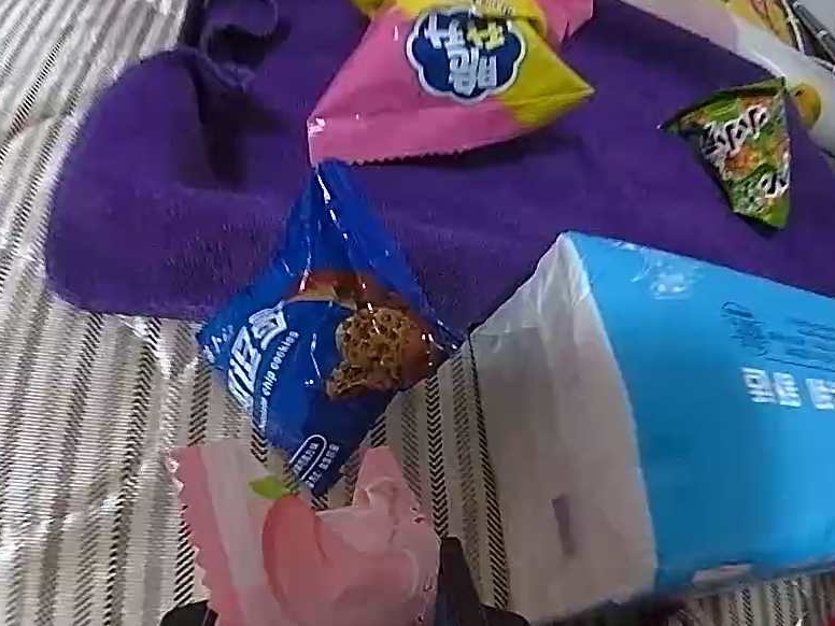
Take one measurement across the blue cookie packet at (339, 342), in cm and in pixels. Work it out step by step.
Physical span ≈ 4.3 cm
Opposite edges: (261, 271), (396, 393)
Span in the image = √((396 − 261)² + (393 − 271)²) = 182 px
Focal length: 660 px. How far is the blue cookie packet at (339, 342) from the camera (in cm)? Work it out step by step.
Depth = focal length × physical span / span in the image = 660 × 4.3 / 182 = 15.6 cm
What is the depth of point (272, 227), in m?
0.155
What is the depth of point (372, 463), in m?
0.135
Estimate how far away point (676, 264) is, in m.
0.153
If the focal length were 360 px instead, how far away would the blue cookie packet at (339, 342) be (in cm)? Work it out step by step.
Depth = focal length × physical span / span in the image = 360 × 4.3 / 182 = 8.5 cm
